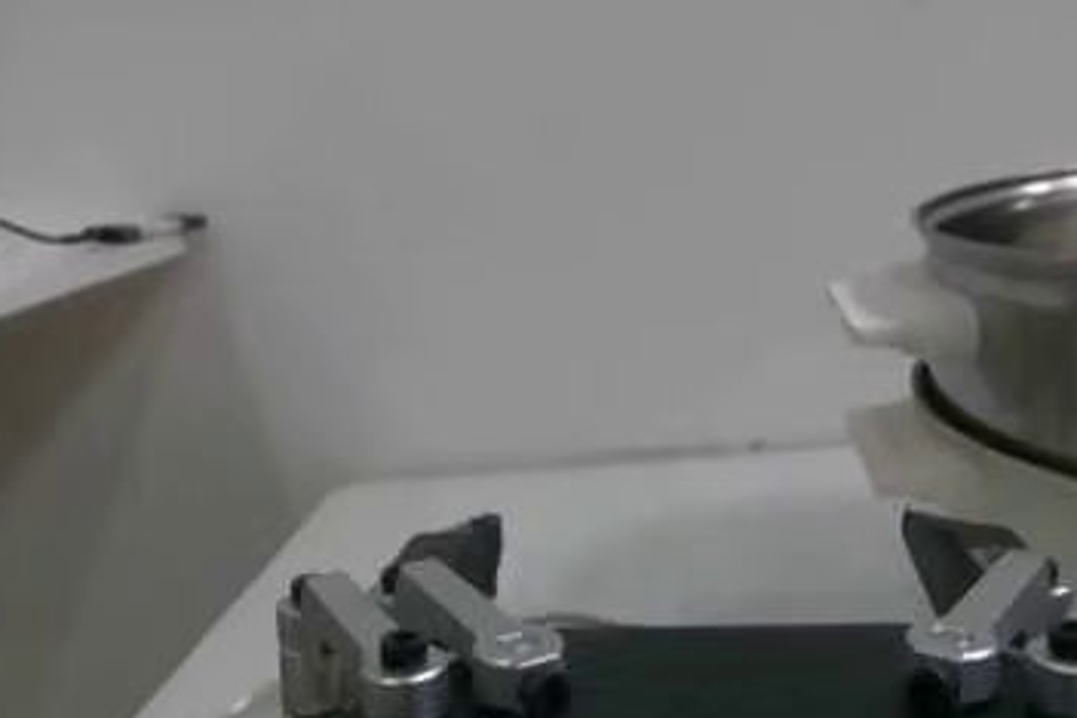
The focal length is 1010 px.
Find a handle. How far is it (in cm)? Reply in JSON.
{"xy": [900, 311], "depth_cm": 36.7}
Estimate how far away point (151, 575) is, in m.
0.823
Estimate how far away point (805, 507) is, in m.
0.669
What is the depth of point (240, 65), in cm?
73.4
